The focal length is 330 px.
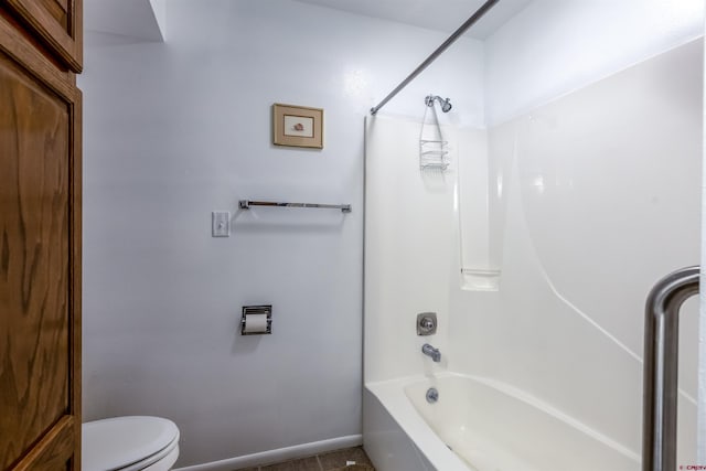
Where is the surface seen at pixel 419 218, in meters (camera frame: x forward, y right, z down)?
(2.05, 0.41, -0.10)

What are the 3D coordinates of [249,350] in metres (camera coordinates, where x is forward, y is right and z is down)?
(1.77, -0.55, 0.61)

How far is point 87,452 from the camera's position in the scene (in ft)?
3.90

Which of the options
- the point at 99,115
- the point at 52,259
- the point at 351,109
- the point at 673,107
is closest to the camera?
the point at 52,259

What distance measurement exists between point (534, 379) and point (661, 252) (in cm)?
88

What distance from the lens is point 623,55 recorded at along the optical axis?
140 cm

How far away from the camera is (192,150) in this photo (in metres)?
1.68

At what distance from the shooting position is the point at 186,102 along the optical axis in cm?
167

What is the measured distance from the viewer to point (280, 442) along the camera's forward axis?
6.00 feet

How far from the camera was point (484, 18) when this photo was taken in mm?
2014

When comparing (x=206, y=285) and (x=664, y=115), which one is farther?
(x=206, y=285)

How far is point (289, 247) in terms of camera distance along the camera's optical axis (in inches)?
72.4

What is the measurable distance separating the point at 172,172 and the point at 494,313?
77.4 inches

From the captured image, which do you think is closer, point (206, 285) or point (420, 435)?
point (420, 435)

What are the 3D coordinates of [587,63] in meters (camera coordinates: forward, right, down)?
(1.56, 1.10, -0.81)

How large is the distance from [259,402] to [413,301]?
1032 mm

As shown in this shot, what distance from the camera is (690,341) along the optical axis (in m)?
1.14

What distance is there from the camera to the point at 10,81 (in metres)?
0.53

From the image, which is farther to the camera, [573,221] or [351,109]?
[351,109]

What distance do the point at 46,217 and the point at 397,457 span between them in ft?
5.27

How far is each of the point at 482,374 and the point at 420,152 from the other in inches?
55.9

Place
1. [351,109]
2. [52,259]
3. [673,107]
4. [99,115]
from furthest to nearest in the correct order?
1. [351,109]
2. [99,115]
3. [673,107]
4. [52,259]

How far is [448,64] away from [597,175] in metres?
1.17
